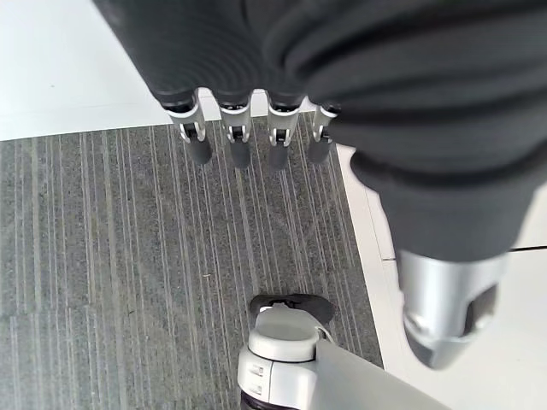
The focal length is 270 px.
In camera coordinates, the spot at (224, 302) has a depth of 61.0 cm.
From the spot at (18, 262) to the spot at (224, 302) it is 46.7 cm.
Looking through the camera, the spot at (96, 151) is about 64.6 cm away.
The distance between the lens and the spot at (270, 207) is 66.1 cm.
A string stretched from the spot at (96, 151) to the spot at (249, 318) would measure 54.7 cm.
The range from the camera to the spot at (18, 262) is 58.7 cm.
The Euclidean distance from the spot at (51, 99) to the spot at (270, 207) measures 50.5 cm.
